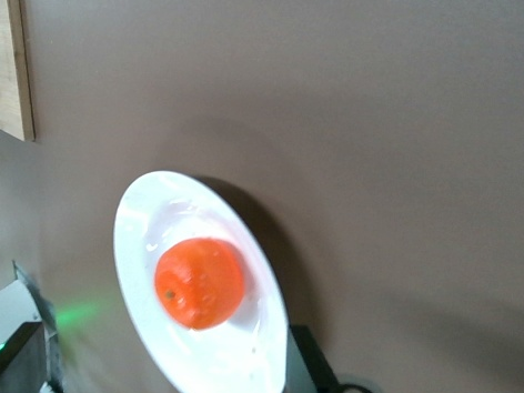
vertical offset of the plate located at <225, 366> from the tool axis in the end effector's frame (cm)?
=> Down by 12.3cm.
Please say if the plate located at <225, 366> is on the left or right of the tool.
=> Right.
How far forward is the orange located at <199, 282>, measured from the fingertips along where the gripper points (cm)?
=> 14.6cm.
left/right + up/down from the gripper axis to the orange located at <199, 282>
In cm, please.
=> Right by 1.3cm, down by 3.2cm.
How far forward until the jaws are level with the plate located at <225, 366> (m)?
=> 0.188m.
